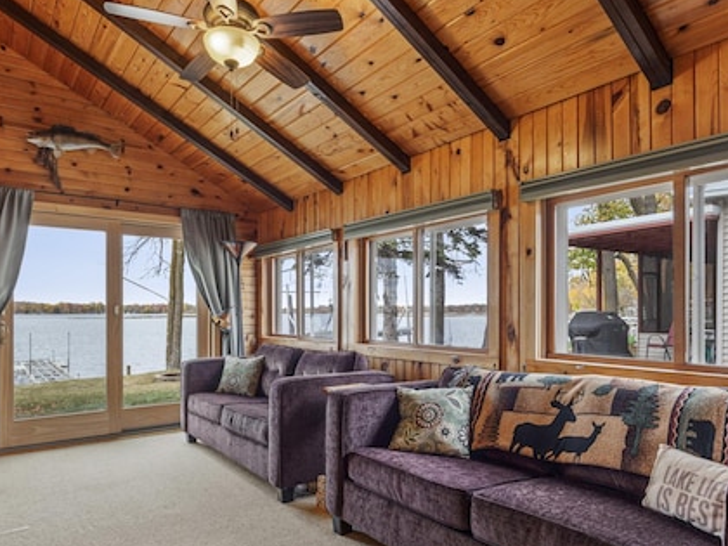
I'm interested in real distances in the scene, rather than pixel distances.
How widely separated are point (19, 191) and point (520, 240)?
160 inches

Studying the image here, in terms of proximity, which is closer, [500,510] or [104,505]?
[500,510]

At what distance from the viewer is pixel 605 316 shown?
306cm

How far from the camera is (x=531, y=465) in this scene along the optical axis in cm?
246

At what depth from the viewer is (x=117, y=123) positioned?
5.17m

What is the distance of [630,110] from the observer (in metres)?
2.75

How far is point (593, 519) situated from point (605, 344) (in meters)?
1.38

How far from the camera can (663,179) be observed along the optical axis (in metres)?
2.69

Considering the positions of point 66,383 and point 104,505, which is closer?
point 104,505

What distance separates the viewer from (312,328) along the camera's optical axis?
5.25 meters

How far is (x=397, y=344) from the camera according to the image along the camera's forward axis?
4247 mm

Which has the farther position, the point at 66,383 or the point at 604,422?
the point at 66,383

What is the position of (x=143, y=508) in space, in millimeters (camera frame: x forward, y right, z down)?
(3131, -1310, 1398)

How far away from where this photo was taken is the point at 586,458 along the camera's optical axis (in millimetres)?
2251

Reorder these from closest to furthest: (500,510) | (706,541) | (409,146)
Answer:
(706,541) → (500,510) → (409,146)

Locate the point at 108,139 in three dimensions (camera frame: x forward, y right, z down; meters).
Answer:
(5.11, -2.38, -1.23)

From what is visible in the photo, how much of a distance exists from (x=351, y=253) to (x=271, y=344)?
4.82ft

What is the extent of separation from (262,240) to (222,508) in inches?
129

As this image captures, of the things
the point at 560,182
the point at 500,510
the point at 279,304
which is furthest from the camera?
the point at 279,304

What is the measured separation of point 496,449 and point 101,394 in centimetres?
385

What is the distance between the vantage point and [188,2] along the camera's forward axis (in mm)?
3375

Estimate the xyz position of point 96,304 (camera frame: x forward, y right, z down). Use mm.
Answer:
(4951, -2460, 293)

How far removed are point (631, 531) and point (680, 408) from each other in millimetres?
626
